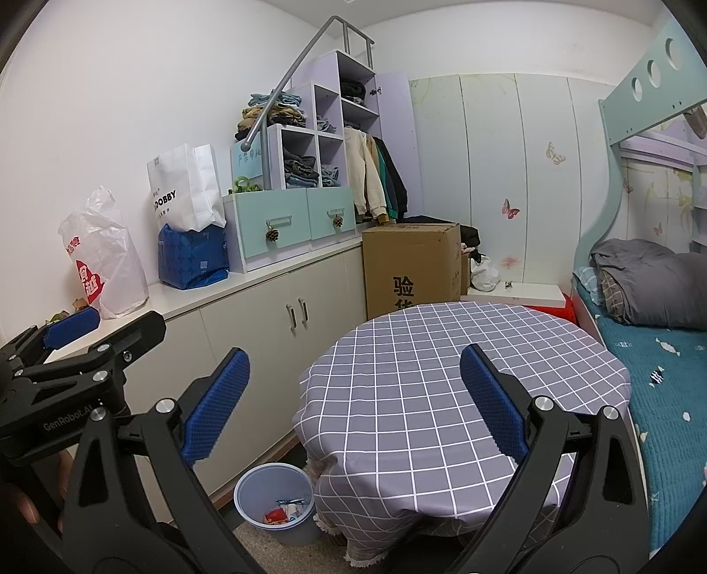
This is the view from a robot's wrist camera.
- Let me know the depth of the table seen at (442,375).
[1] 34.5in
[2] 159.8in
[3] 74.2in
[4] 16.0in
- 4
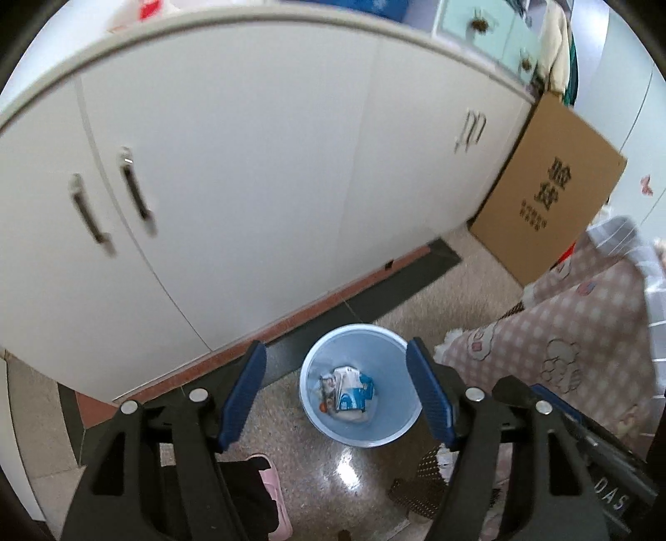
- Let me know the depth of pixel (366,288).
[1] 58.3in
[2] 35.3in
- 2
